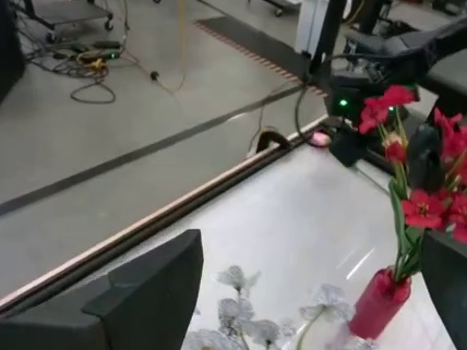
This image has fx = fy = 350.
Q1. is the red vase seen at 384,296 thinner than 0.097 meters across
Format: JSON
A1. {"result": true}

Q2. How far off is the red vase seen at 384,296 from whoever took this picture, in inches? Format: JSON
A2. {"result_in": 17.9}

